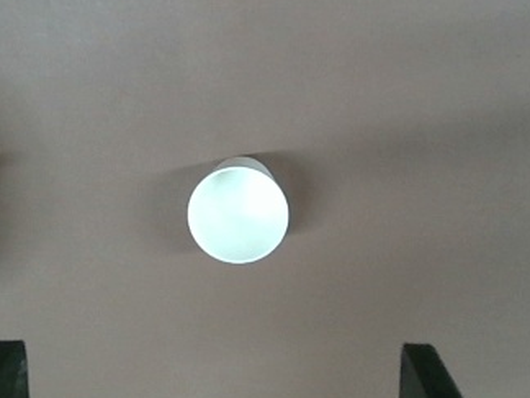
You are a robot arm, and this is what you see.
Does the TCP fall short of the white cup at column 236, row 208 after 0.17 m along its heading? -> yes
Follow the gripper's pointing line: does it get within 0.008 m of the white cup at column 236, row 208? -> no
